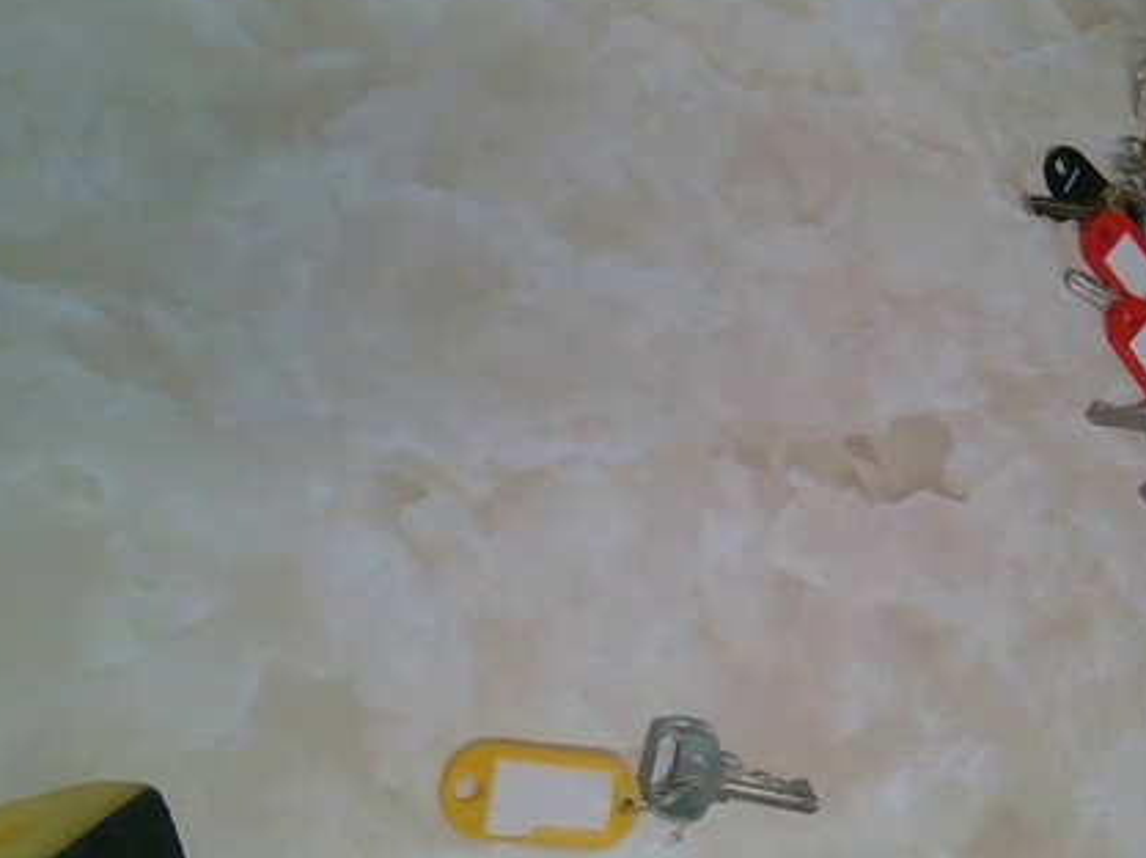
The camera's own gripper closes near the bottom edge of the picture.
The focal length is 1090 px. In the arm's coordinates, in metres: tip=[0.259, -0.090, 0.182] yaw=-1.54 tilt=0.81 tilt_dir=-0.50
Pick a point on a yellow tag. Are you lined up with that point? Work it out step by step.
Yellow tag: at (570, 798)
Spot straight below the gripper: (349, 749)
Offset right in the image ≈ 0.053 m
Offset up in the image ≈ -0.013 m
Image right, in the arm's axes = (cos(yaw), sin(yaw)) = (cos(-1.54), sin(-1.54)) = (0.031, -1.000)
Image up, in the arm's axes = (-sin(yaw), cos(yaw)) = (1.000, 0.031)
Move = offset right · image right + offset up · image up = 0.053 · (0.031, -1.000) + (-0.013) · (1.000, 0.031) = (-0.011, -0.053) m
New position = tip + move = (0.259, -0.090) + (-0.011, -0.053) = (0.248, -0.143) m
Distance to move = √((-0.011)² + (-0.053)²) = 0.054 m
Lined up (within 0.02 m)? 0.054 ≥ 0.02, so no
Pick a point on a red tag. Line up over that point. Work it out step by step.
Red tag: at (1119, 251)
Spot straight below the gripper: (349, 749)
Offset right in the image ≈ 0.244 m
Offset up in the image ≈ 0.164 m
Image right, in the arm's axes = (cos(yaw), sin(yaw)) = (cos(-1.54), sin(-1.54)) = (0.031, -1.000)
Image up, in the arm's axes = (-sin(yaw), cos(yaw)) = (1.000, 0.031)
Move = offset right · image right + offset up · image up = 0.244 · (0.031, -1.000) + 0.164 · (1.000, 0.031) = (0.172, -0.239) m
New position = tip + move = (0.259, -0.090) + (0.172, -0.239) = (0.431, -0.329) m
Distance to move = √(0.172² + (-0.239)²) = 0.294 m
Already lined up (within 0.02 m)? 0.294 ≥ 0.02, so no
